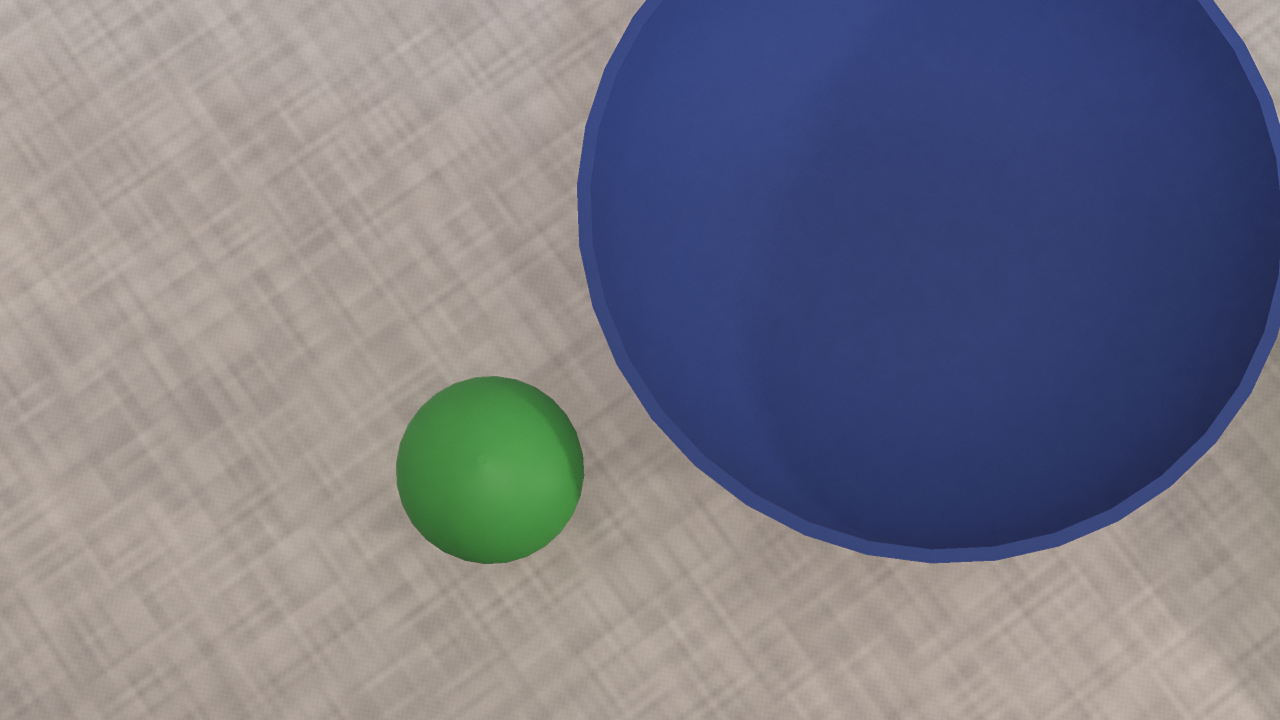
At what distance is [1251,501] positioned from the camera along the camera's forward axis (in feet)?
1.288

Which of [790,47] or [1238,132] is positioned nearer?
[1238,132]

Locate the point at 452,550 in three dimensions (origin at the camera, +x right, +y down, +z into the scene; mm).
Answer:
(-42, 42, 361)

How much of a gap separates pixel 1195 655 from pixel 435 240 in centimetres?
20.9

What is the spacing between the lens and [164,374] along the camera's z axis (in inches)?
15.59

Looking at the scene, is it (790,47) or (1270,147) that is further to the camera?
(790,47)

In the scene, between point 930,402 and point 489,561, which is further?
point 930,402

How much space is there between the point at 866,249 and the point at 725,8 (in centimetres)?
6.8

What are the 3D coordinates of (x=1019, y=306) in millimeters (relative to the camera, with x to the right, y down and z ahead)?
(93, -13, 396)

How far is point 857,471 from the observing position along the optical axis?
1.239 ft

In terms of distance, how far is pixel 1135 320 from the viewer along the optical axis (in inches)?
15.19

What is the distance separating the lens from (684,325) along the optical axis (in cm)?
38.3

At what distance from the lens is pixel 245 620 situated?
0.386 meters

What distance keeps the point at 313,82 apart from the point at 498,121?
4.8 centimetres

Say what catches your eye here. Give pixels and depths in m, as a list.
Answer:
- bowl (935, 256): 0.398 m

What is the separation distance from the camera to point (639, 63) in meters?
0.371

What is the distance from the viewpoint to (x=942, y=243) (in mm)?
398

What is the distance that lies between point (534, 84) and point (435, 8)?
3.2cm
